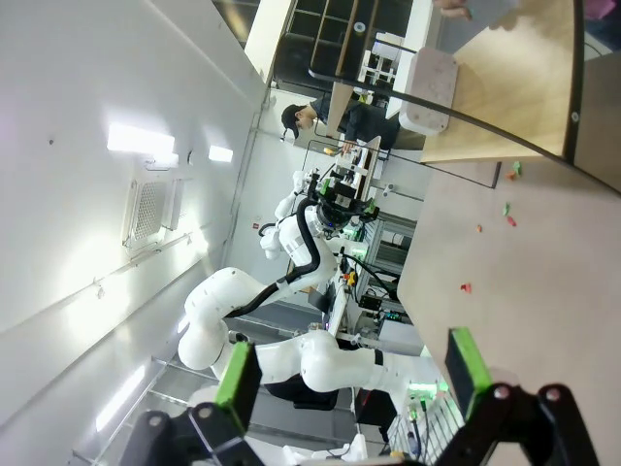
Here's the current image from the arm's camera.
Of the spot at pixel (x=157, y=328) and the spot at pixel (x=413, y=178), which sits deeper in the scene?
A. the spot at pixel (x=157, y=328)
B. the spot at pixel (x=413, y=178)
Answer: A.
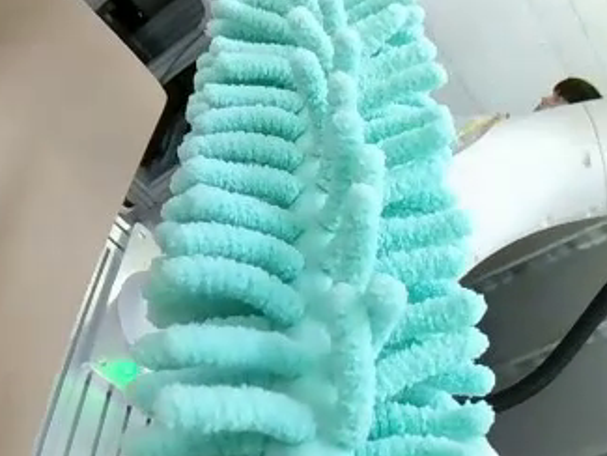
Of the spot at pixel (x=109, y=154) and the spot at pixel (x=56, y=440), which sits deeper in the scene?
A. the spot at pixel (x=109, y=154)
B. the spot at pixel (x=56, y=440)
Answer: A.
